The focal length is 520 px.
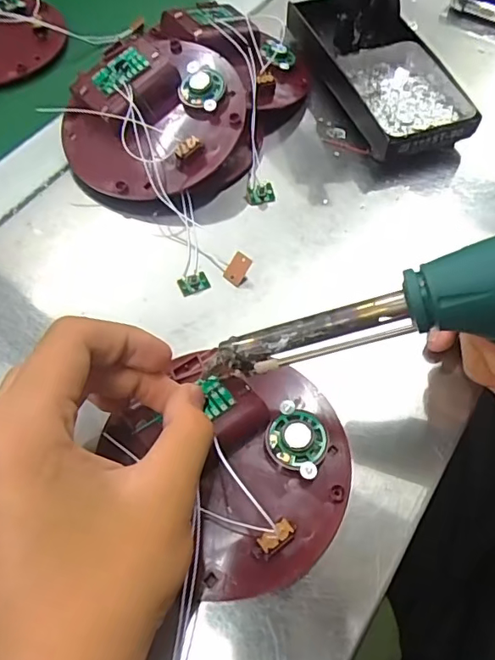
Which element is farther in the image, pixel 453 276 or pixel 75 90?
pixel 75 90

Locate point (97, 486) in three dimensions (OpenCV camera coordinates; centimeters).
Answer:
(-5.1, 5.3, 17.4)

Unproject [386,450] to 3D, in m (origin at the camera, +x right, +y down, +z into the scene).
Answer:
(0.101, 0.088, 0.368)

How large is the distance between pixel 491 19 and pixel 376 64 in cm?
14.6

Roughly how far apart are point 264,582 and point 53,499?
0.359ft

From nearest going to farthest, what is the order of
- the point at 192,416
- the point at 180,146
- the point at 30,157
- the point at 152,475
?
the point at 152,475 → the point at 192,416 → the point at 180,146 → the point at 30,157

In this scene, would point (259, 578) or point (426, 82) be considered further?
point (426, 82)

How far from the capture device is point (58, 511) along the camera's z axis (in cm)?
16.1

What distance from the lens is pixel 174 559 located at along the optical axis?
0.177 metres

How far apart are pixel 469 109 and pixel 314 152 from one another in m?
0.112

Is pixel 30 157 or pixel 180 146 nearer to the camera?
pixel 180 146

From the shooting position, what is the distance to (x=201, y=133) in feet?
1.115

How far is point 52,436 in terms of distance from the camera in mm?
169

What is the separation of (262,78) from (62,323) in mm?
261

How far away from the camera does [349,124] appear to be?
0.383m

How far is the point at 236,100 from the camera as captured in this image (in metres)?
0.346

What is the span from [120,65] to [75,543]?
1.001 ft

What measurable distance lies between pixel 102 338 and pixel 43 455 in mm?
53

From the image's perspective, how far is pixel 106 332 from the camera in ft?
0.669

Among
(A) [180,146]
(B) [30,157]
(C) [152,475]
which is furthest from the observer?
(B) [30,157]

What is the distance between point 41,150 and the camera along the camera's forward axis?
36.2cm

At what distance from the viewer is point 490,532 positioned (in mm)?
337

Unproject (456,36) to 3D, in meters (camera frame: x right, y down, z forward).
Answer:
(0.188, -0.263, 0.477)
